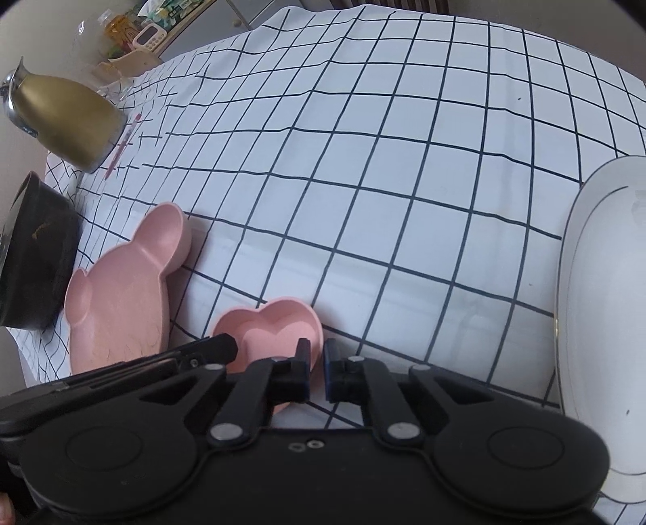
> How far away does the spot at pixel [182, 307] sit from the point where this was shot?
It's 233 mm away.
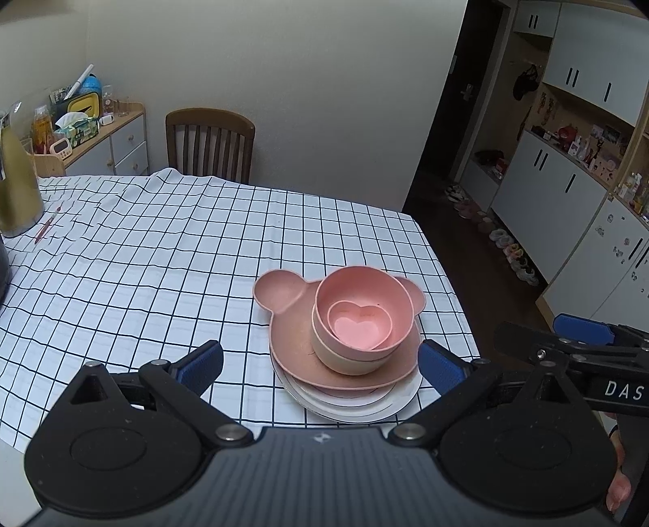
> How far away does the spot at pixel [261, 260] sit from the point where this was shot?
It's 516 mm away.
